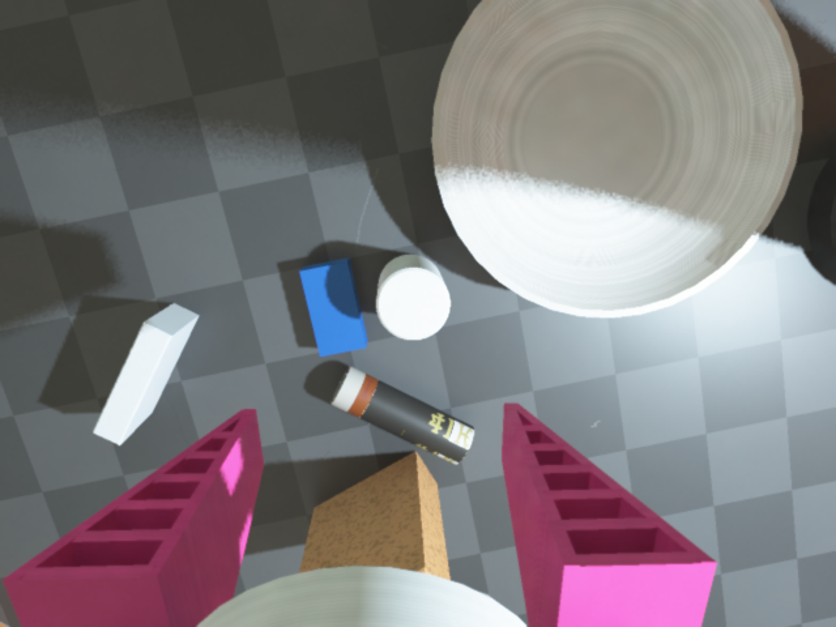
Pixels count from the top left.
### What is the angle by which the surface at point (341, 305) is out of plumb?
about 90 deg

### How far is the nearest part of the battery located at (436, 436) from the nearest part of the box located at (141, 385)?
about 0.08 m

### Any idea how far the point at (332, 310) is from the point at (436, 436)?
about 0.08 m

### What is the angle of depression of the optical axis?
about 77 deg

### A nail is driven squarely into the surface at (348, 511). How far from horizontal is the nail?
about 0 deg

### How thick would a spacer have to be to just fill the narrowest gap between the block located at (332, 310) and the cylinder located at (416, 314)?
about 0.01 m

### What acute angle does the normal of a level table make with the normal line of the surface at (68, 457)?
about 0 deg

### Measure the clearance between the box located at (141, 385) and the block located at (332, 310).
about 0.06 m

